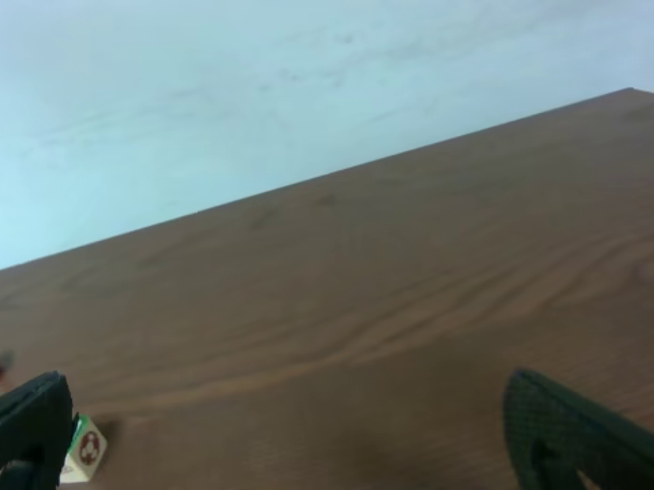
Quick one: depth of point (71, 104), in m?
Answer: around 0.540 m
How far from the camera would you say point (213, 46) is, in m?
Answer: around 0.542 m
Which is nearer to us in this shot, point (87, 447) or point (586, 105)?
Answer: point (87, 447)
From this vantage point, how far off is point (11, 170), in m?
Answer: around 0.562 m
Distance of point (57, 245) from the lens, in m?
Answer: around 0.621 m
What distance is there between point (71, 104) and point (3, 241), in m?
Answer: around 0.240 m
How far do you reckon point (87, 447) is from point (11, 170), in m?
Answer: around 0.456 m
